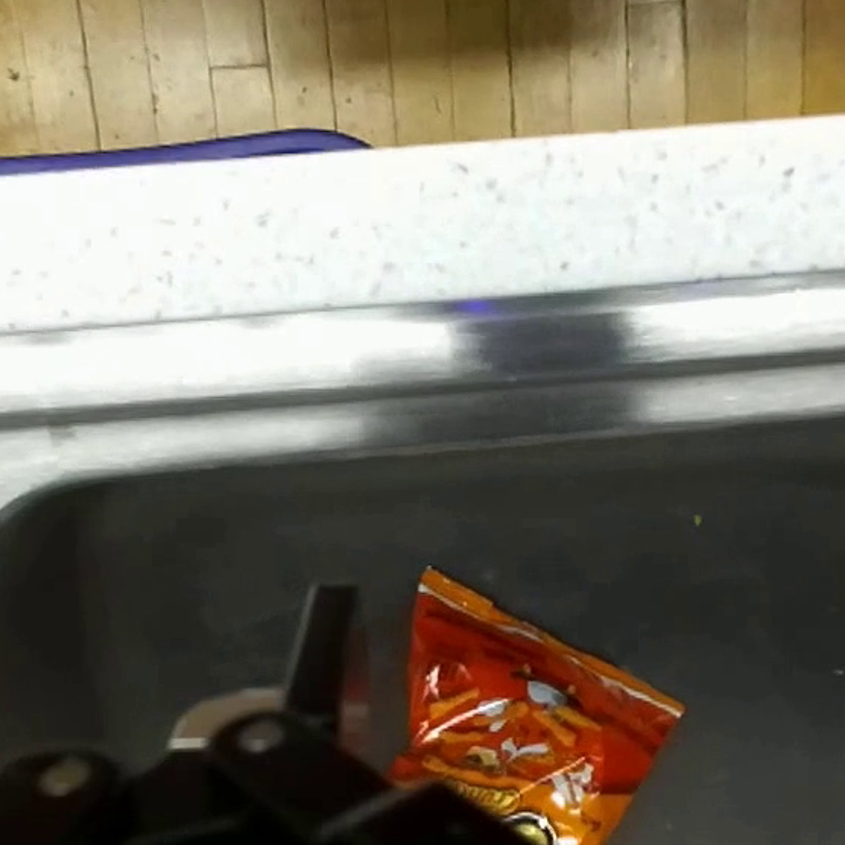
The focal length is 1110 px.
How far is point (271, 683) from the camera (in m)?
0.450
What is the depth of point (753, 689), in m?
0.463
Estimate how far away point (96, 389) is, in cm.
29.6
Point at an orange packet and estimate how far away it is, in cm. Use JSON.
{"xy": [541, 724], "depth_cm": 45.1}
